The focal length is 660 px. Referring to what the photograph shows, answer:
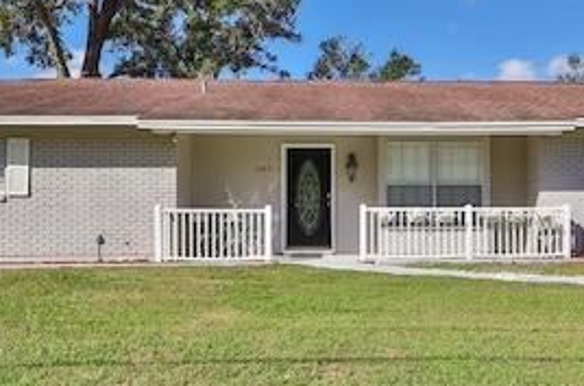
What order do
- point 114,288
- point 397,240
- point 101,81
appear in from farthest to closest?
point 101,81 → point 397,240 → point 114,288

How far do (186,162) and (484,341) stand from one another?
29.0 feet

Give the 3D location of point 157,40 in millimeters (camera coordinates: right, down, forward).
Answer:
(-5192, -6118, 27535)

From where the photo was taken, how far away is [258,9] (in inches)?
1002

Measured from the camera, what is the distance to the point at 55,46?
1031 inches

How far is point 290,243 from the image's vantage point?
1361 centimetres

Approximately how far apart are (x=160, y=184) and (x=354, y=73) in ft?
74.6

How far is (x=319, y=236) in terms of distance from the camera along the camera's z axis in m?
13.7

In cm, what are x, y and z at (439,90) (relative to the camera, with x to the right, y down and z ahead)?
(358, -246, 1547)

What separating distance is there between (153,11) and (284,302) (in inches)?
872

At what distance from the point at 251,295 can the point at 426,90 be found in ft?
29.6

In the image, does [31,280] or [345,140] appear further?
[345,140]

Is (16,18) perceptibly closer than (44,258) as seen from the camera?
No

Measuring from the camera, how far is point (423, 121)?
1183 centimetres

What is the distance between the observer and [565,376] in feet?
14.7

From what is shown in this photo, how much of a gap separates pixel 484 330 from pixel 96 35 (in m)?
23.1

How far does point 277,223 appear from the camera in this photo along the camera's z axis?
13411 mm

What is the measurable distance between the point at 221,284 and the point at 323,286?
1.37 meters

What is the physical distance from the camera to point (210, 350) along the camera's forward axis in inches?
214

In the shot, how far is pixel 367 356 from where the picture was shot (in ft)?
16.7

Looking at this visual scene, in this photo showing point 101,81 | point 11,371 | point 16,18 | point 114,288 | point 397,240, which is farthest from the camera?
point 16,18

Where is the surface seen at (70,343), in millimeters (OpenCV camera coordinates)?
(-1794, 1253, 5785)

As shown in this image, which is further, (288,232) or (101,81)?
(101,81)
